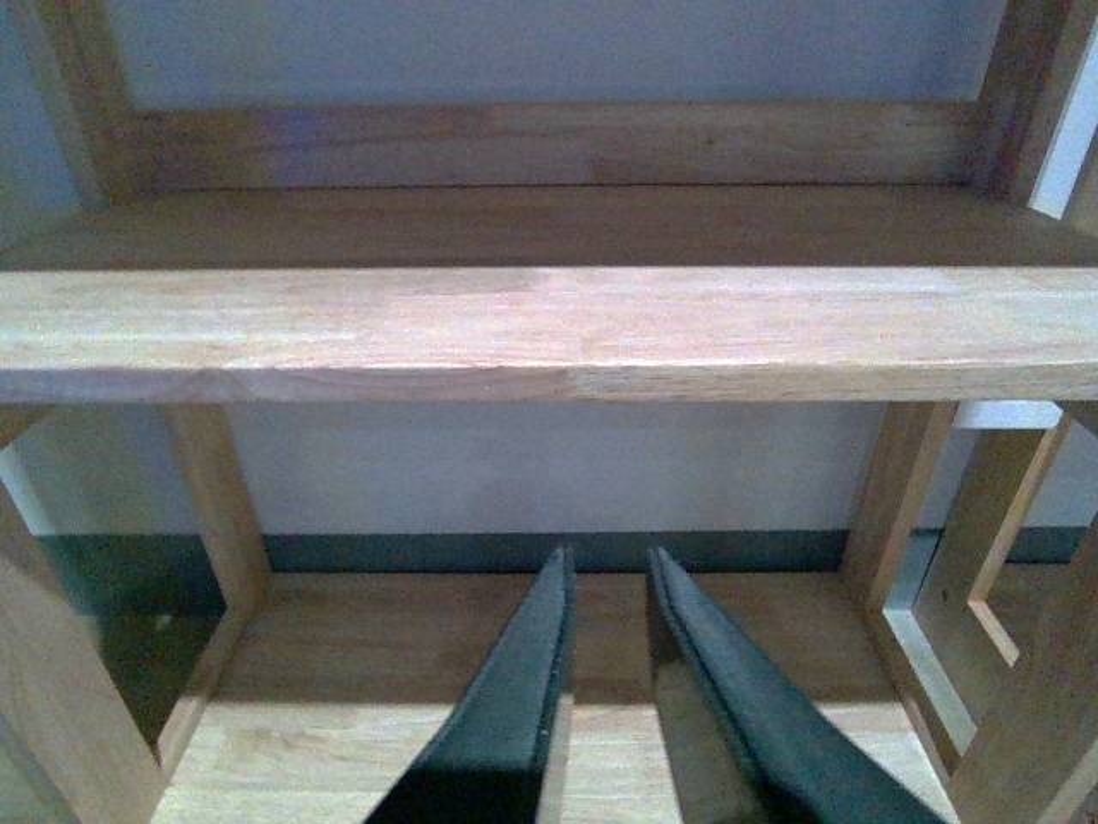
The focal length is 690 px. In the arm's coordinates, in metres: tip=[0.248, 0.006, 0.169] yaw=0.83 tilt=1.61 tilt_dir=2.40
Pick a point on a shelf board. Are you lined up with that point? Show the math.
Shelf board: pixel (558, 292)
Spot straight below the gripper: (600, 798)
Offset right in the image ≈ -0.006 m
Offset up in the image ≈ 0.242 m
Image right, in the arm's axes = (cos(yaw), sin(yaw)) = (cos(0.83), sin(0.83)) = (0.675, 0.738)
Image up, in the arm's axes = (-sin(yaw), cos(yaw)) = (-0.738, 0.675)
Move = offset right × image right + offset up × image up = -0.006 × (0.675, 0.738) + 0.242 × (-0.738, 0.675) = (-0.183, 0.159) m
New position = tip + move = (0.248, 0.006) + (-0.183, 0.159) = (0.065, 0.165) m
Length of the move = √((-0.183)² + 0.159²) = 0.242 m
Lined up (within 0.02 m)? 0.242 ≥ 0.02, so no
